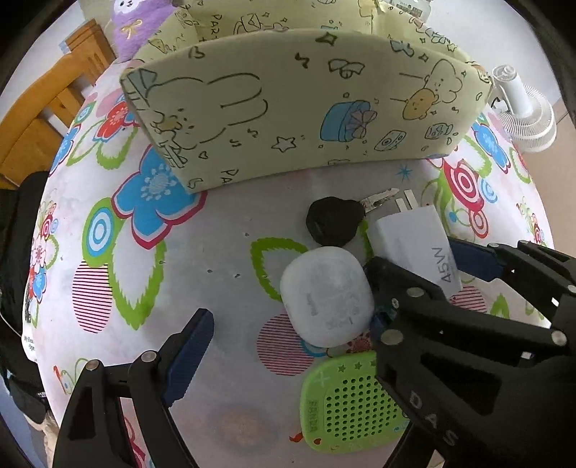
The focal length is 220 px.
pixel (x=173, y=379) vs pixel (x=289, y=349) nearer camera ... pixel (x=173, y=379)
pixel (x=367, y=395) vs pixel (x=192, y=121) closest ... pixel (x=192, y=121)
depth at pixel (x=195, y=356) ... 0.086 m
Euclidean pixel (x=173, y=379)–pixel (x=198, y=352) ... 0.025 m
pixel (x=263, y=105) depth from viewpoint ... 0.078 m
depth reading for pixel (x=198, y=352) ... 0.089 m
